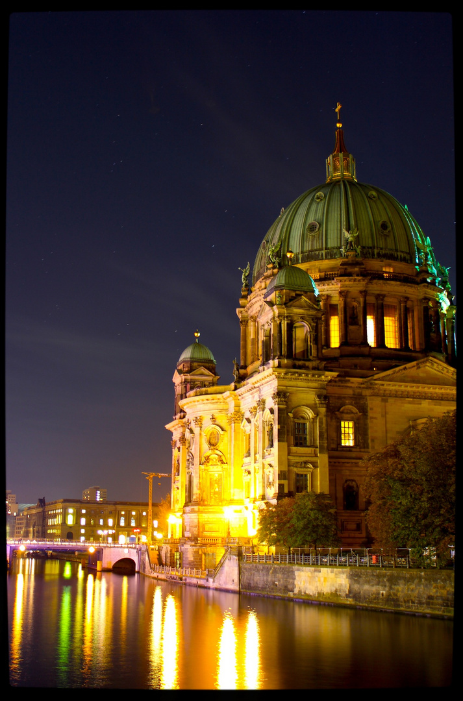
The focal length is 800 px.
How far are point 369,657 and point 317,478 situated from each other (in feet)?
144

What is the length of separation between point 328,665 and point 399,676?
9.98ft

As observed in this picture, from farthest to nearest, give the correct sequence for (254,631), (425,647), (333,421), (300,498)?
1. (333,421)
2. (300,498)
3. (254,631)
4. (425,647)

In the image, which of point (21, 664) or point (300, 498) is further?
point (300, 498)

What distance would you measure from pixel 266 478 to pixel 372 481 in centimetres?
2336

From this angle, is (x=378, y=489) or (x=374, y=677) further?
(x=378, y=489)

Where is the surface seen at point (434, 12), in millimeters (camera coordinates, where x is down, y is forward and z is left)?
(-6304, 14891, -3772)

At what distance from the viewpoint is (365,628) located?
37.7 meters

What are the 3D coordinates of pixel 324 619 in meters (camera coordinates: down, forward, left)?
(14.26, 42.38, -4.92)

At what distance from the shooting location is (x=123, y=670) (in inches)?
1083

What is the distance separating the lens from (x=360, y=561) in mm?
53062

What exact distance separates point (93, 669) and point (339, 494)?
5267 centimetres

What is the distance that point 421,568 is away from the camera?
43.6 meters

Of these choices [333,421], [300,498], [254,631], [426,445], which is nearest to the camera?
[254,631]

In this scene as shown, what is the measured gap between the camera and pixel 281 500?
7038 centimetres

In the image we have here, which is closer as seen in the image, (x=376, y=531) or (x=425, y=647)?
(x=425, y=647)

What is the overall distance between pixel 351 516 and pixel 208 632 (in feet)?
135

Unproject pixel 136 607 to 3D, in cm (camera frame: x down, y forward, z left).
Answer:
(1704, 5294, 632)

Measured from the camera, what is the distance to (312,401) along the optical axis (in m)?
75.4

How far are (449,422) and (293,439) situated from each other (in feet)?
88.4

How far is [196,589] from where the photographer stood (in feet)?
236

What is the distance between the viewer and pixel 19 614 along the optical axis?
49594mm

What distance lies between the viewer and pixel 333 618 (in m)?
42.8
